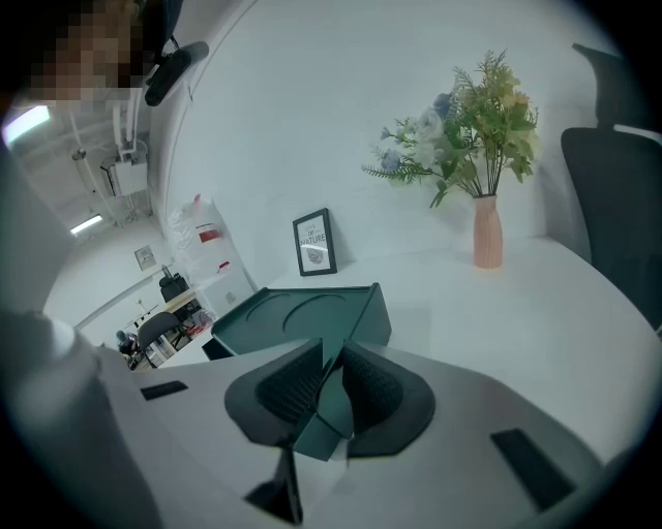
the surface at <217, 146> or the surface at <297, 311> farther away ... the surface at <217, 146>
the surface at <269, 335> or the surface at <461, 236> farther away ... the surface at <461, 236>
the surface at <329, 227> or the surface at <438, 156> farther away ... the surface at <329, 227>
distance camera to the surface at <445, 308> ... 19.3 cm
estimated 3D distance, the surface at <461, 236> to the surface at <329, 227> ... 36.5 cm
